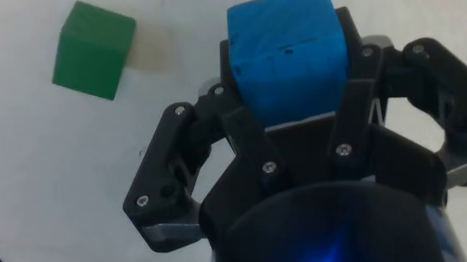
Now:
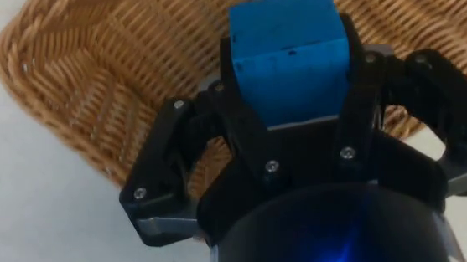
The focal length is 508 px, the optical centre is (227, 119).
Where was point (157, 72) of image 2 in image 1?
out of view
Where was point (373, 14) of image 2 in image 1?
out of view
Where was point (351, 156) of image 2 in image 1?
moved
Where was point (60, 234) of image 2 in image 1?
out of view
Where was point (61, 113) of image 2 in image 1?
out of view
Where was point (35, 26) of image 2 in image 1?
out of view
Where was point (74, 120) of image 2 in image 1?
out of view
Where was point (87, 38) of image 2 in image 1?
out of view
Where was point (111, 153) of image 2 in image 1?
out of view
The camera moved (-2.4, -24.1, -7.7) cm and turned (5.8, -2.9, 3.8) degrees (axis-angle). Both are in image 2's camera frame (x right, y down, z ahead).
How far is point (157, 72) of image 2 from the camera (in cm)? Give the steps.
In image 1: out of view, so can't triangulate
Depth ≈ 32.9 cm
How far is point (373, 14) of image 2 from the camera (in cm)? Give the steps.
In image 1: out of view, so can't triangulate
Depth ≈ 30.1 cm
